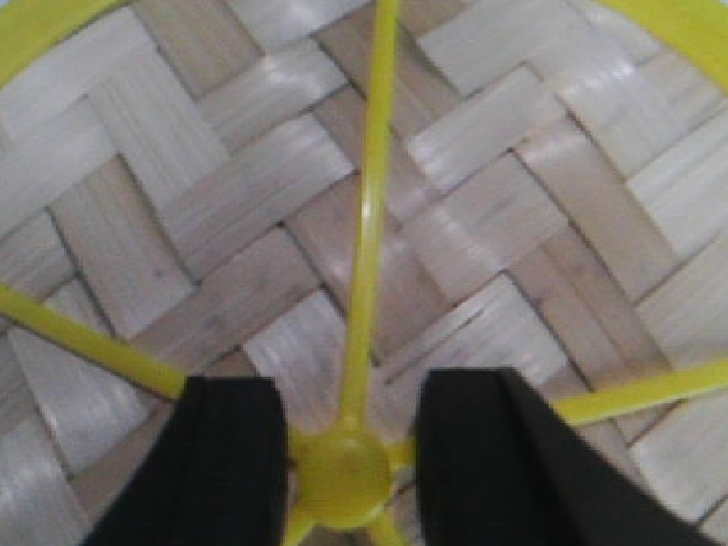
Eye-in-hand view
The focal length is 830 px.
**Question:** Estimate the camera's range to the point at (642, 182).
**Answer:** 149 mm

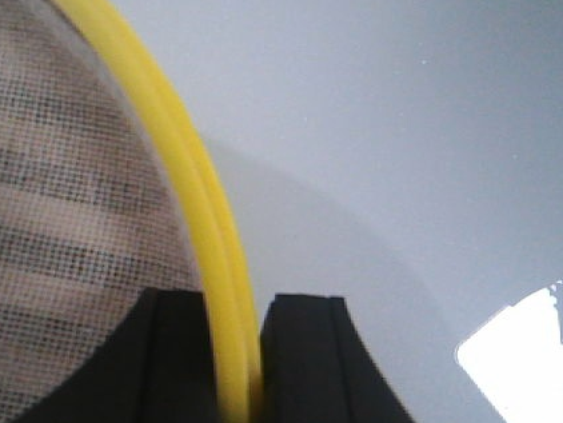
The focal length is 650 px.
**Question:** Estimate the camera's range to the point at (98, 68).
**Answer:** 143 mm

